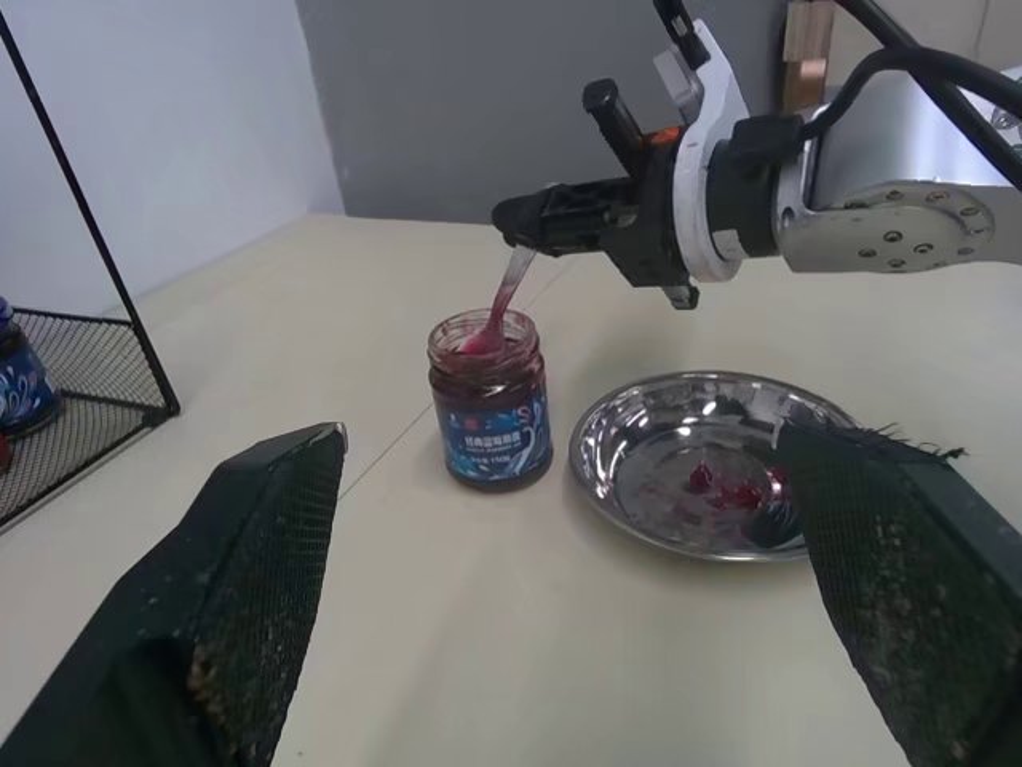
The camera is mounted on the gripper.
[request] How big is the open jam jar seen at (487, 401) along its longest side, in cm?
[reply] Approximately 8.7 centimeters.
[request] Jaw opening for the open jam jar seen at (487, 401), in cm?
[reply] Approximately 5.1 centimeters.
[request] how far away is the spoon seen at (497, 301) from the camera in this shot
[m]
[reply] Approximately 0.304 meters.
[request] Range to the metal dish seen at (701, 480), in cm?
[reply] Approximately 29.8 centimeters.
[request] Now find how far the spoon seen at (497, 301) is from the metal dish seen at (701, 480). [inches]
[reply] Approximately 5.1 inches.
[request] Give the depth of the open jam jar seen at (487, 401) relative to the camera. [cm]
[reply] Approximately 28.5 centimeters.
